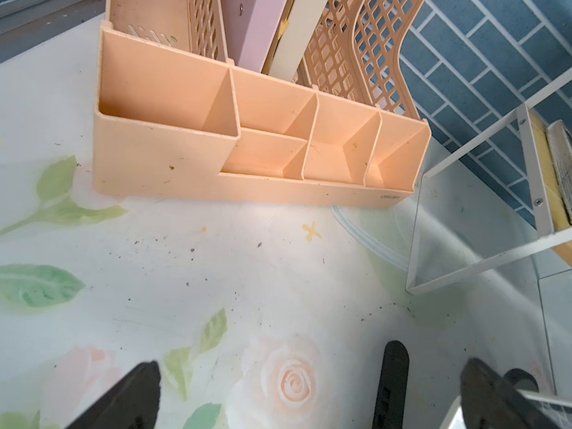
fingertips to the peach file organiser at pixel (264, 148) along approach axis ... 0.20 meters
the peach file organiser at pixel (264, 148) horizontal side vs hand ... left
